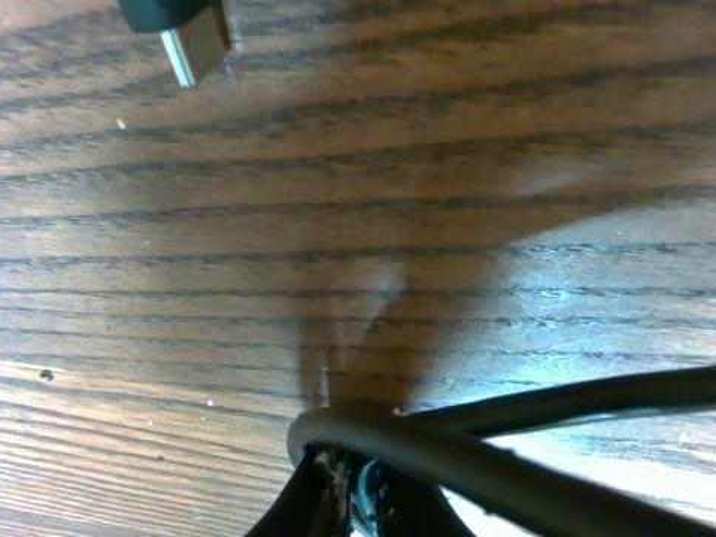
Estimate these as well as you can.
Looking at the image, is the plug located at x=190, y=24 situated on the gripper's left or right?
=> Confirmed: left.
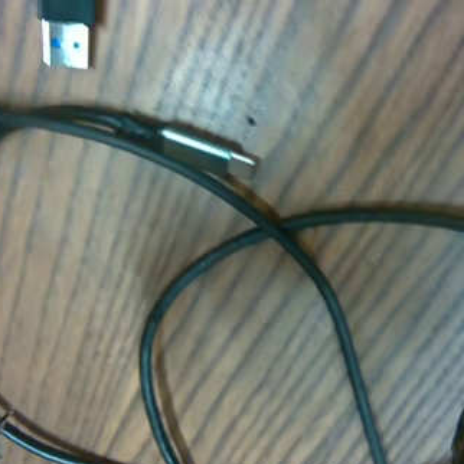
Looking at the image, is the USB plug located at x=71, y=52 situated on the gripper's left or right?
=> Confirmed: left.
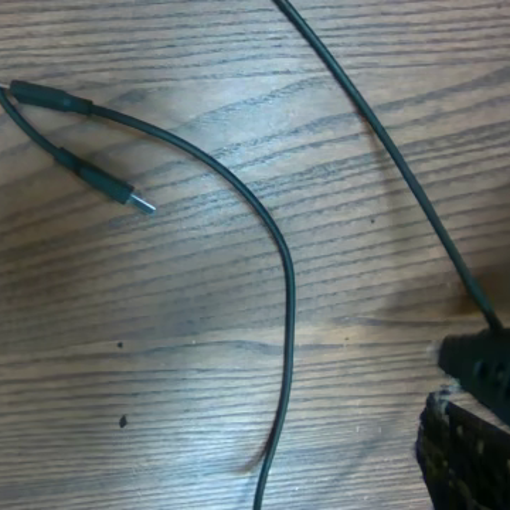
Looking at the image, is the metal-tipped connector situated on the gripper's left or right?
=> Confirmed: left.
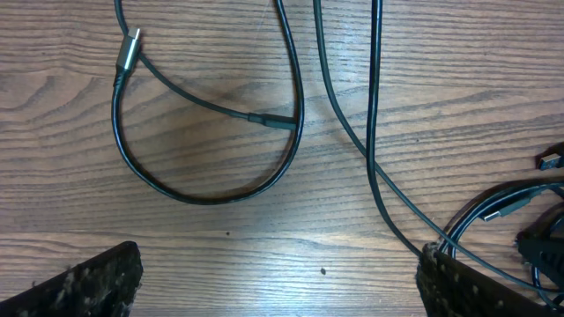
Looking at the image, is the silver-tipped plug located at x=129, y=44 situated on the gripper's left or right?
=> Confirmed: left.
